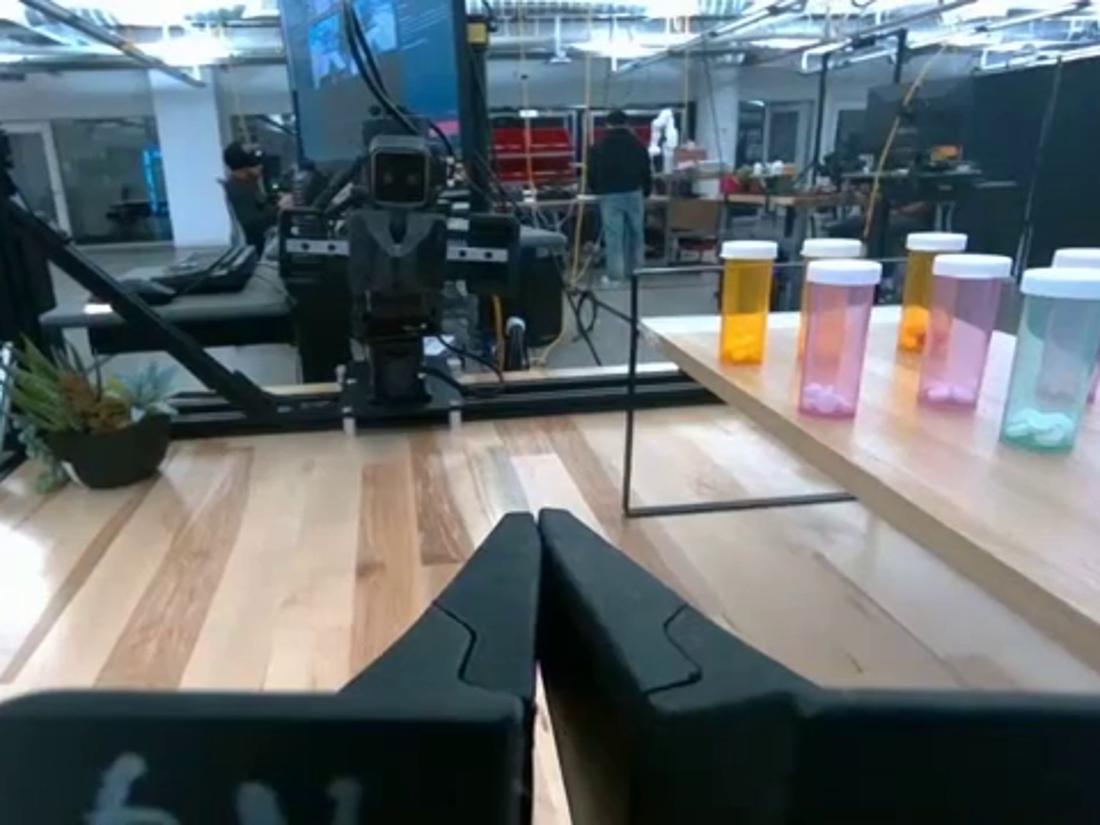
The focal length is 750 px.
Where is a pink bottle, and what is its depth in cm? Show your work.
Location: (972, 276)
Edge pixels: (955, 406), (974, 254)
Size in pixels = √((974 - 955)² + (406 - 254)²) = 153 px
True size ≈ 6.3 cm
Distance from the camera = focal length × true size / size in pixels = 750 × 6.3 / 153 = 30.9 cm
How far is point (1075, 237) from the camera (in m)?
4.663
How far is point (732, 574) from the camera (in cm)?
47.3
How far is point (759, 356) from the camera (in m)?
0.393
